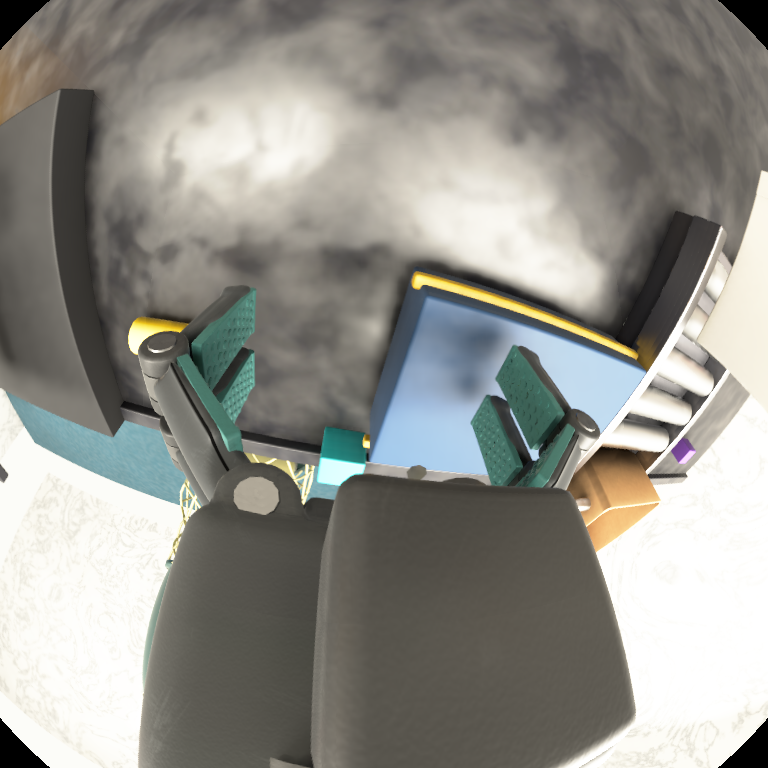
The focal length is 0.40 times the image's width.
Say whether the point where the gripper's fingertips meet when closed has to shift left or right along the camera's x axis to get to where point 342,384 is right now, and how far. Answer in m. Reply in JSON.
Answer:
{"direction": "left", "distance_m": 0.028}

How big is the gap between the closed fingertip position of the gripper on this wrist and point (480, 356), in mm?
54

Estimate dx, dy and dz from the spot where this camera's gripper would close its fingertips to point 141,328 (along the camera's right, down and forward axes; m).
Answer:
(-0.164, -0.029, 0.027)

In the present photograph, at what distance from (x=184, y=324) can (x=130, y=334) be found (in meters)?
0.044

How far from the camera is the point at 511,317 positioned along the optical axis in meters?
0.140

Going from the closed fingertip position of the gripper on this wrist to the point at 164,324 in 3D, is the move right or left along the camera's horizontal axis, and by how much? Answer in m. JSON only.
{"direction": "left", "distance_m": 0.147}

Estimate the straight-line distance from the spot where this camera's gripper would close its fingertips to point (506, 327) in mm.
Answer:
65

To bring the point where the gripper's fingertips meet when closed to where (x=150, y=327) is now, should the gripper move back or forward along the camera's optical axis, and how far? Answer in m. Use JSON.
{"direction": "forward", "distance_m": 0.029}

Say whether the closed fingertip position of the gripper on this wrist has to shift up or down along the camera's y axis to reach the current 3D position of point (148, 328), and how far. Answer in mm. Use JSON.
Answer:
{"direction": "up", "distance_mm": 29}

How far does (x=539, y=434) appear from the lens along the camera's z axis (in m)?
0.102

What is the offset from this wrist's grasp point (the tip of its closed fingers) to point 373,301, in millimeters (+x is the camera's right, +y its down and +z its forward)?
(-4, -41, 48)

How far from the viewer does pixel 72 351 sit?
153 millimetres

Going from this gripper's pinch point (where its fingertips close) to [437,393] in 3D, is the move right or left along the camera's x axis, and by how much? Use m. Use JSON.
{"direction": "right", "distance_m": 0.031}

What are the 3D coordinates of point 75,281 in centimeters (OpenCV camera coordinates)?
(-22.8, -7.6, 13.5)

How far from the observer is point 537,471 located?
73 mm

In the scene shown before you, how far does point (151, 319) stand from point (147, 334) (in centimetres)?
1.4

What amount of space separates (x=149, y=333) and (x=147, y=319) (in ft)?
0.048

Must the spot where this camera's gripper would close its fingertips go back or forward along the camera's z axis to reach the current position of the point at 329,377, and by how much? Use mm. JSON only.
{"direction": "forward", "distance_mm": 83}

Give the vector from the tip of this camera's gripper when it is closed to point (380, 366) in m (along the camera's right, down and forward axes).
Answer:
(0.000, -0.003, 0.078)

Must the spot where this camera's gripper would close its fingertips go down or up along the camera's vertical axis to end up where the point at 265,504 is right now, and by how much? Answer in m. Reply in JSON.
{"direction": "down", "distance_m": 0.029}
